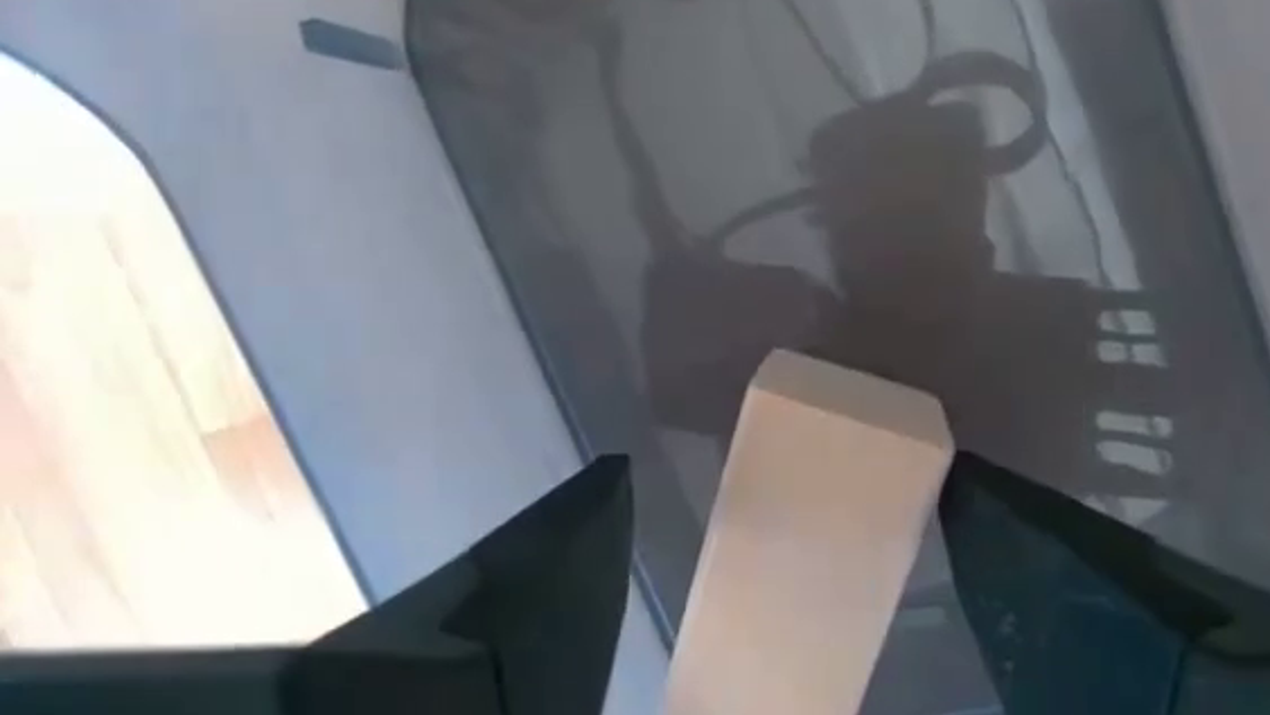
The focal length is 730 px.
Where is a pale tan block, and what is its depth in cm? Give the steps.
Pixel: (840, 458)
Edge pixels: (706, 535), (897, 599)
Size in pixels = √((897 - 706)² + (599 - 535)²) = 201 px
Actual size ≈ 2.7 cm
Distance from the camera = focal length · actual size / size in pixels = 730 · 2.7 / 201 = 9.8 cm
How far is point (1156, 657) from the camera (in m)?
0.060
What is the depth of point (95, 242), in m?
0.168
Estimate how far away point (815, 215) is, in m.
0.129
